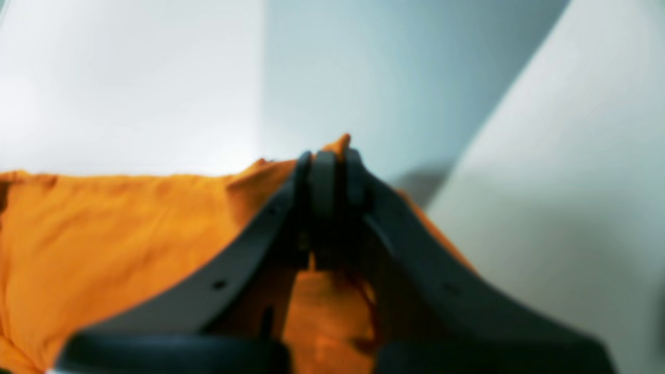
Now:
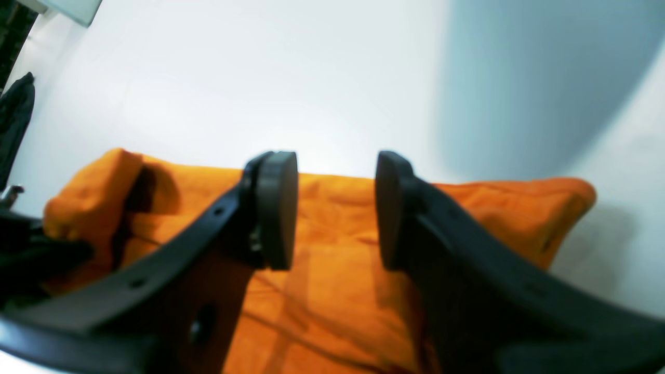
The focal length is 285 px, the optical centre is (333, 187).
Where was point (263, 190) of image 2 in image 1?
on the gripper
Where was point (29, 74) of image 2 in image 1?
out of view
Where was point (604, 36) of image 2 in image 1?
hidden
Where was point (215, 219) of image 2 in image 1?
on the gripper
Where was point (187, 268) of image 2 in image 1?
on the gripper
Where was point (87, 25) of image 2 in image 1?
out of view
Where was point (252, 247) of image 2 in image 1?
on the gripper
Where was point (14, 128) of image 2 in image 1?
out of view
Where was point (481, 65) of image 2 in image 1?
hidden
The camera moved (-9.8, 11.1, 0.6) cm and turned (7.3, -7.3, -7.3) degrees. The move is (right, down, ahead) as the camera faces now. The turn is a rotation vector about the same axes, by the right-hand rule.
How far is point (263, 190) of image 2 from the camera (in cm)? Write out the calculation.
Match in image 1: it moves with the camera, so can't triangulate
Depth ~ 8.5 cm
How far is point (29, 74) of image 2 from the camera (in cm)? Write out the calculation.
Match in image 1: out of view, so can't triangulate
Depth ~ 69.6 cm
